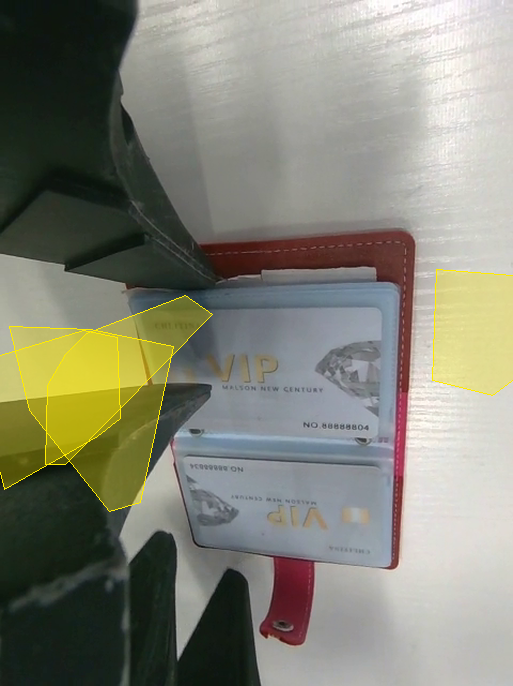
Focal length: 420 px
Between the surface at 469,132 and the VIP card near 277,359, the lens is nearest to the surface at 469,132.
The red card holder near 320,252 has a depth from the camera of 14 centimeters.
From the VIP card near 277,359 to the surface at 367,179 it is 7 centimeters.
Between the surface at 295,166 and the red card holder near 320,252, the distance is 3 centimeters.
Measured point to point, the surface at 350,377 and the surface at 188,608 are 20 centimeters apart.
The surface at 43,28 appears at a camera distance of 3 centimeters.
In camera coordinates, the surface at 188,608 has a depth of 26 centimeters.
